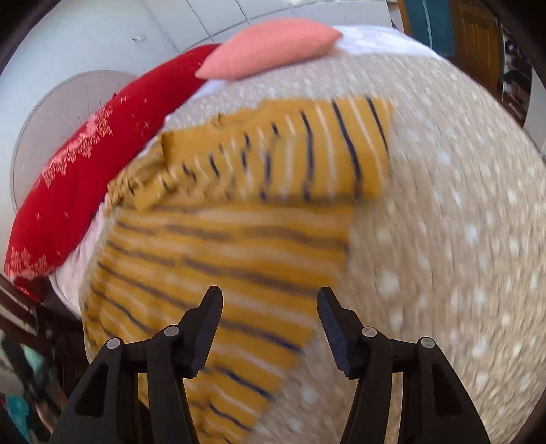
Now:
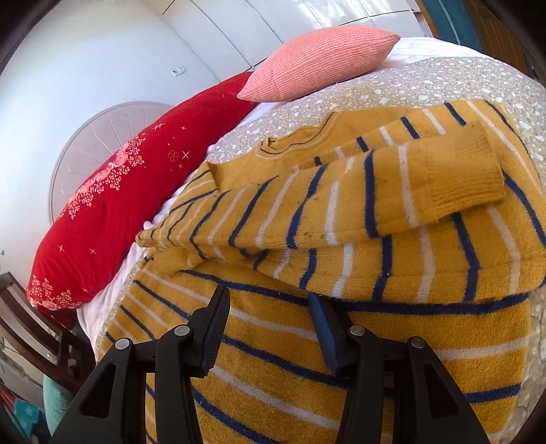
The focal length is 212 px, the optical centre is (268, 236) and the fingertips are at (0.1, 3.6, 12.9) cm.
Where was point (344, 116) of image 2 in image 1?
[276, 101]
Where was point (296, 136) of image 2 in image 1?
[238, 115]
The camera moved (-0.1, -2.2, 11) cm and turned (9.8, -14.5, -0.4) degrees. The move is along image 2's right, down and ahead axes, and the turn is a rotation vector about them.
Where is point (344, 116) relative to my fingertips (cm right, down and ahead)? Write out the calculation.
In image 1: (276, 101)
Lens distortion: too large to triangulate
Estimated depth: about 18.6 cm
Right of the camera: about 8.0 cm
Down from the camera: about -12.6 cm
From the fingertips = (right, down, depth) - fingertips = (8.0, -12.6, 18.6) - (0.1, 3.6, 12.9) = (7.9, -16.2, 5.7) cm
If I closed now, would that point be between the fingertips? no
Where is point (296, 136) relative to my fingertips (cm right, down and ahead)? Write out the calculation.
In image 1: (238, 115)
Lens distortion: too large to triangulate
Estimated depth: about 23.3 cm
Right of the camera: about 3.4 cm
Down from the camera: about -12.0 cm
From the fingertips = (right, down, depth) - fingertips = (3.4, -12.0, 23.3) - (0.1, 3.6, 12.9) = (3.3, -15.6, 10.4) cm
If I closed now, would that point be between the fingertips? no
